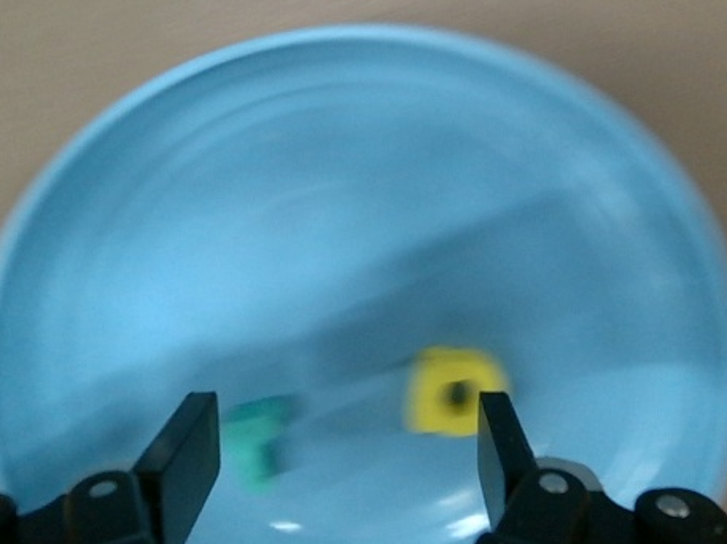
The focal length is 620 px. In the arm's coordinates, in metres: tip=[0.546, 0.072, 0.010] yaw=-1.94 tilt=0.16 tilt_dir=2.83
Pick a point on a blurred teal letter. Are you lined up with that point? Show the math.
Blurred teal letter: at (255, 433)
Where the gripper would land: (350, 395)
Error right in the picture: about -0.026 m
Error up in the picture: about -0.009 m
Picture right, in the arm's axes = (cos(yaw), sin(yaw)) = (cos(-1.94), sin(-1.94)) = (-0.361, -0.933)
Picture up, in the arm's axes = (-sin(yaw), cos(yaw)) = (0.933, -0.361)
Move = error right * picture right + error up * picture up = -0.026 * (-0.361, -0.933) + (-0.009) * (0.933, -0.361) = (0.001, 0.028) m
New position = tip + move = (0.546, 0.072) + (0.001, 0.028) = (0.547, 0.100) m
Length of the move = sqrt(0.001^2 + 0.028^2) = 0.028 m
Lined up (within 0.02 m)? 0.028 >= 0.02, so no
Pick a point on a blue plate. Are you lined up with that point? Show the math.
Blue plate: at (350, 163)
Where the gripper would land: (350, 395)
Error right in the picture: about 0.002 m
Error up in the picture: about 0.067 m
Picture right, in the arm's axes = (cos(yaw), sin(yaw)) = (cos(-1.94), sin(-1.94)) = (-0.361, -0.933)
Picture up, in the arm's axes = (-sin(yaw), cos(yaw)) = (0.933, -0.361)
Move = error right * picture right + error up * picture up = 0.002 * (-0.361, -0.933) + 0.067 * (0.933, -0.361) = (0.062, -0.026) m
New position = tip + move = (0.546, 0.072) + (0.062, -0.026) = (0.608, 0.046) m
Length of the move = sqrt(0.062^2 + (-0.026)^2) = 0.067 m
Lined up (within 0.02 m)? 0.067 >= 0.02, so no
